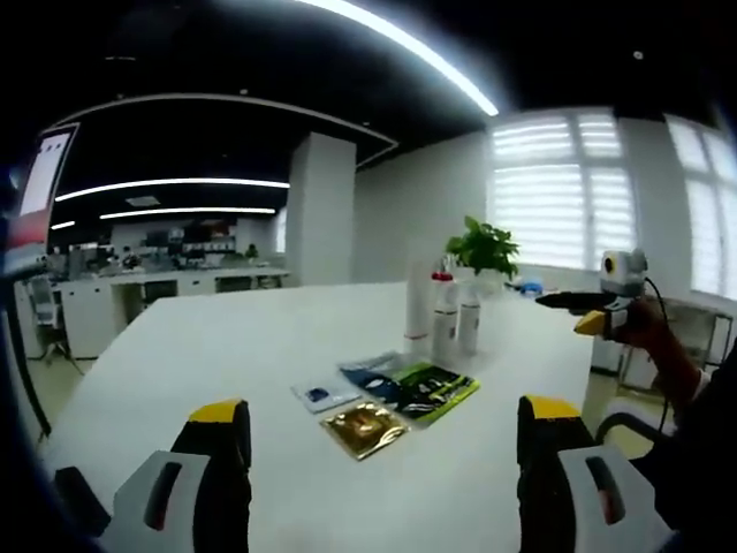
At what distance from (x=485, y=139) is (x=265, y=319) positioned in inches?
114.71

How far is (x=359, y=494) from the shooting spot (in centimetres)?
12.4

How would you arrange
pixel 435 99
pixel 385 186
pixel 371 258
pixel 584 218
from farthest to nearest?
1. pixel 371 258
2. pixel 385 186
3. pixel 435 99
4. pixel 584 218

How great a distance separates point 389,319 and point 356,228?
376.3 cm

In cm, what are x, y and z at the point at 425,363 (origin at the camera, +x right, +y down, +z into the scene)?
(6.6, 10.4, 33.7)

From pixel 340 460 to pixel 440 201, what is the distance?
3047mm

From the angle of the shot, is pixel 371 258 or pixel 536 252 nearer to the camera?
pixel 536 252

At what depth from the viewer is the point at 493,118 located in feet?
6.890

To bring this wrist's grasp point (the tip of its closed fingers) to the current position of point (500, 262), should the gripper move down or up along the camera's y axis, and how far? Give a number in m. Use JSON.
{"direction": "up", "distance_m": 0.184}

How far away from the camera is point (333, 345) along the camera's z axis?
16.54 inches

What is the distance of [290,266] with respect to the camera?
296.8 centimetres

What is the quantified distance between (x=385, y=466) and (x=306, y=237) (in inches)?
110.55

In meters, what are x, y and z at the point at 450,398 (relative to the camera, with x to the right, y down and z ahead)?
(0.080, 0.119, 0.248)

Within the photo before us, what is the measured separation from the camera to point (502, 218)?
7.435ft

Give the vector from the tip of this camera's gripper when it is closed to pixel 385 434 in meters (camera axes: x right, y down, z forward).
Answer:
(0.007, 0.077, 0.067)

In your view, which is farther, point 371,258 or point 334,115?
point 371,258

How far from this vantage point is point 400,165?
3.267m

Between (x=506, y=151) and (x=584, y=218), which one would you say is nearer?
(x=584, y=218)

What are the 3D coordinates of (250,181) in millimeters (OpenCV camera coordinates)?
(-2444, -2077, 3797)

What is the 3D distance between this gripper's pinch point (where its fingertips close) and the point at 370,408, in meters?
0.128

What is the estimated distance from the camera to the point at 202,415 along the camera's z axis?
0.237 ft

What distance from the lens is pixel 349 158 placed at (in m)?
2.891

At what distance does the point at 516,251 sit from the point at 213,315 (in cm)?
130.7

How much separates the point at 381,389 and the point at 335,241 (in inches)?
111.62

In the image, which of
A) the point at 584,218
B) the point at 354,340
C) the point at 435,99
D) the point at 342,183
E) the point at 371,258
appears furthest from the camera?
the point at 371,258

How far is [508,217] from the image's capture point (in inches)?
87.22

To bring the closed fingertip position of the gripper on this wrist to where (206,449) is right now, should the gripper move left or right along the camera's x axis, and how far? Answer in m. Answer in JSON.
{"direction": "left", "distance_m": 0.060}
